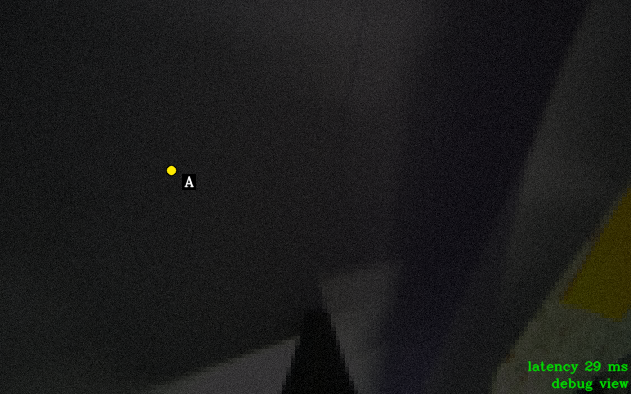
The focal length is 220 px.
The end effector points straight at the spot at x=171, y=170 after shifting 38mm to the left and 67mm up.
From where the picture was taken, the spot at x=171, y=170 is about 58mm away.
